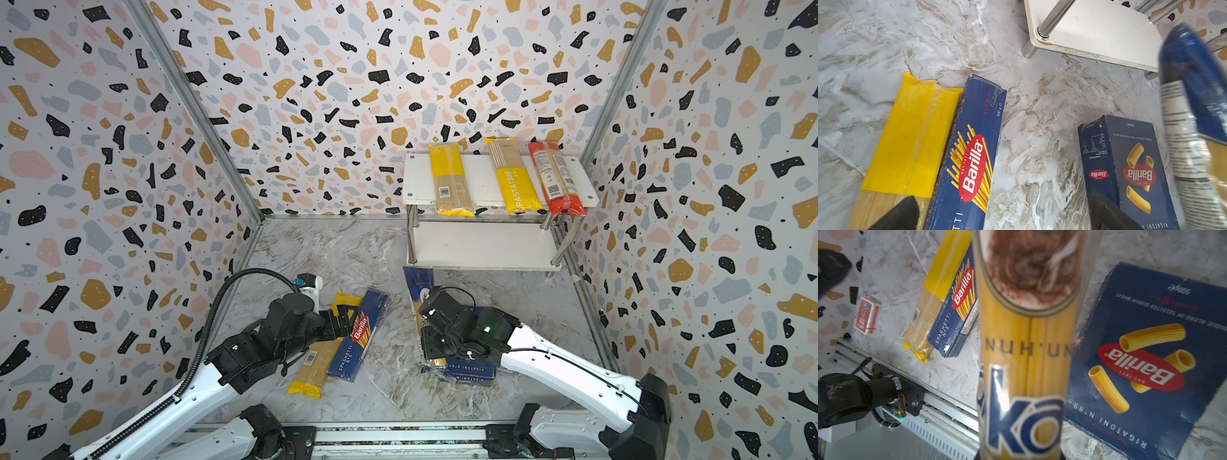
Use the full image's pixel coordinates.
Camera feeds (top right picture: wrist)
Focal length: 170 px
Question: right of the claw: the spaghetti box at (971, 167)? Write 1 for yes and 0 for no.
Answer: 0

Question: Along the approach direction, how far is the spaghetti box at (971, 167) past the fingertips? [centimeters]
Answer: Something like 11.3 centimeters.

